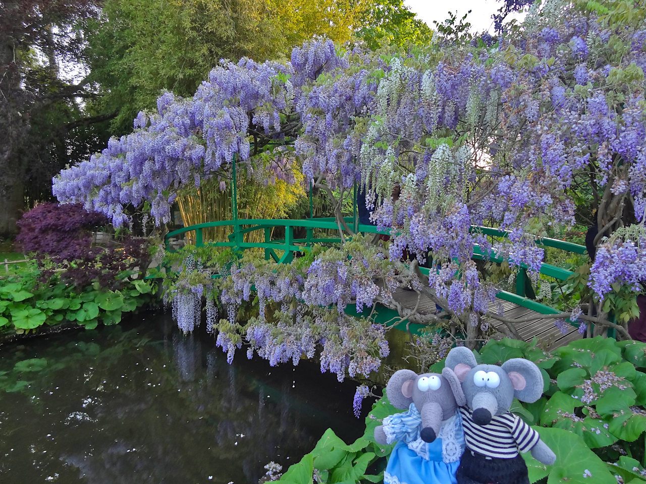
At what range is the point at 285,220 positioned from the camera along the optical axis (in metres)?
4.29

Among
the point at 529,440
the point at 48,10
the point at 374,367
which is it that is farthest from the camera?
the point at 48,10

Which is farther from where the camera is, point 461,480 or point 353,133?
point 353,133

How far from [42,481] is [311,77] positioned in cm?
432

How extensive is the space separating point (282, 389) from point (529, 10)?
157 inches

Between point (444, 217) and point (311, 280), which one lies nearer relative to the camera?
point (444, 217)

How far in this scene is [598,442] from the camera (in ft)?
5.86

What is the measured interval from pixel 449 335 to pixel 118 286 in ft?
16.3

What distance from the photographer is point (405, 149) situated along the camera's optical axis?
9.87 ft

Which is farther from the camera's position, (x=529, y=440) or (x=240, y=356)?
(x=240, y=356)

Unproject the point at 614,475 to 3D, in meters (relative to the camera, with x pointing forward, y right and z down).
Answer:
(1.72, 1.27, 1.02)

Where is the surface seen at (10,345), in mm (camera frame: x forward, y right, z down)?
(5391, -4268, 1409)

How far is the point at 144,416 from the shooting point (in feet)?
12.3

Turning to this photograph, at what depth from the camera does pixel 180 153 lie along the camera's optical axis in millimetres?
4527

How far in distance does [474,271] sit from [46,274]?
18.9 feet

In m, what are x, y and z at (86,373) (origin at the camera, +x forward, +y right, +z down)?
(4.64, -2.78, 1.55)

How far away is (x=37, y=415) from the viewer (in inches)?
148

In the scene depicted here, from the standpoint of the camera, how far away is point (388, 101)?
10.00 ft

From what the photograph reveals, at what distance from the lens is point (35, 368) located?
474cm

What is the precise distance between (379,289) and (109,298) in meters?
4.81

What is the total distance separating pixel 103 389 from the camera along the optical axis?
14.0 ft

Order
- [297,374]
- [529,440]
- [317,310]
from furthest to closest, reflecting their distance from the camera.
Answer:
[297,374]
[317,310]
[529,440]

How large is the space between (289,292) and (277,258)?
1.58m
